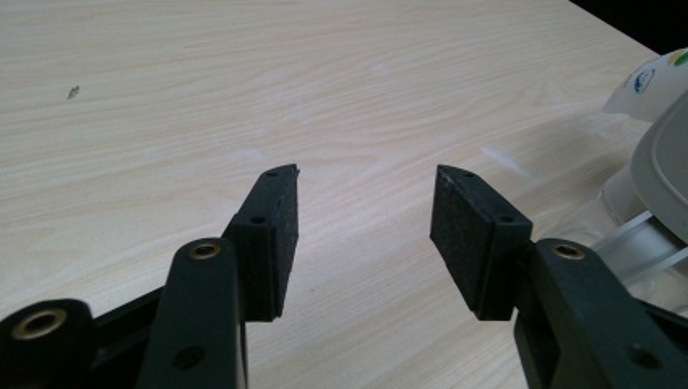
Verify: point (59,49) has smaller depth from the camera than the container at (641,235). Answer in JSON.
Answer: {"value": false}
Verify: point (445,307) has smaller depth from the camera than point (322,156). Answer in JSON.
Answer: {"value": true}
Verify: point (370,287) has smaller depth from the camera than point (648,179). Answer in JSON.
Answer: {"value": false}
Verify: point (223,64) has smaller depth from the camera than point (77,282). Answer in JSON.
Answer: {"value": false}
Between point (322,156) and the container at (641,235), what's the distance in metres? Answer in JSON.
Answer: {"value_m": 0.193}
Distance of point (59,49) relative to point (223,64) in metres? Answer in JSON.
Answer: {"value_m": 0.131}
